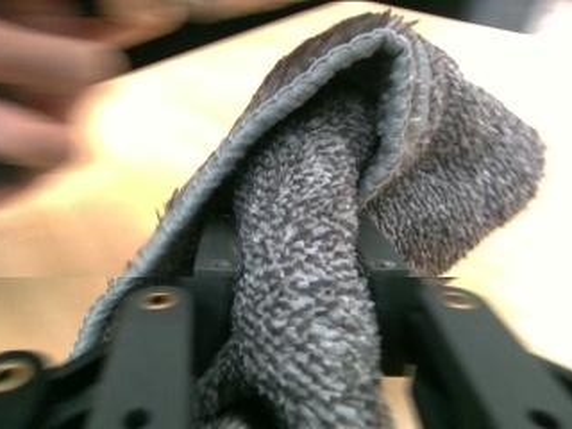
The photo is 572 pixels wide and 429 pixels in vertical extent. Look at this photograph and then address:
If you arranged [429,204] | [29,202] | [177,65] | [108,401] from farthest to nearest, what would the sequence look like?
[177,65] → [29,202] → [429,204] → [108,401]

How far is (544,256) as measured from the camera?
22.7cm

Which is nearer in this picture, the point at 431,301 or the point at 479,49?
the point at 431,301

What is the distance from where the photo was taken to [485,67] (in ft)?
1.345

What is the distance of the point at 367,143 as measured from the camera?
9.2cm

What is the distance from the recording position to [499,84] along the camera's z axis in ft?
1.243

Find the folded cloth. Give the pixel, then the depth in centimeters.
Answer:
(412,134), 9.5 centimeters

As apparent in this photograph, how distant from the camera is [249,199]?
8.5cm

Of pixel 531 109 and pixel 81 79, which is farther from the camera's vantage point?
pixel 531 109

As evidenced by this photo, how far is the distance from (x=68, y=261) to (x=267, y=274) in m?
0.201

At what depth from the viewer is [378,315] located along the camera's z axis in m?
0.076

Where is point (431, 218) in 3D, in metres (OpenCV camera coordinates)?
(0.041, 0.001, 0.114)

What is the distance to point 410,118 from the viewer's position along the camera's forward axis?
93mm

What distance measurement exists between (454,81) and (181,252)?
0.087 meters

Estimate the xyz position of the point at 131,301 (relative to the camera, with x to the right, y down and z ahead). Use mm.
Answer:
(-28, 16, 68)

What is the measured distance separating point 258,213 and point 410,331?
0.121 feet

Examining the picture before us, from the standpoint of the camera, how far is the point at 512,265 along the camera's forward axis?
0.728 ft
